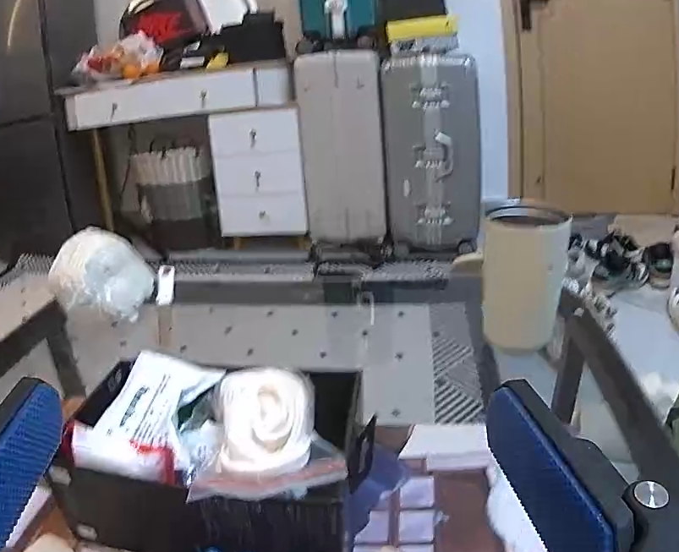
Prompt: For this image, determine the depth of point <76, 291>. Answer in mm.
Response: 537 millimetres

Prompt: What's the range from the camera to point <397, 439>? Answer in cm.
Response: 38.0 centimetres

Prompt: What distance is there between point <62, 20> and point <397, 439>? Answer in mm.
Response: 2285 millimetres

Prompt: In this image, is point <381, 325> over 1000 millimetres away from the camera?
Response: nope

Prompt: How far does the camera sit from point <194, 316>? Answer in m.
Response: 0.611 metres

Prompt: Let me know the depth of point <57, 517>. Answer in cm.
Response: 29.4 centimetres

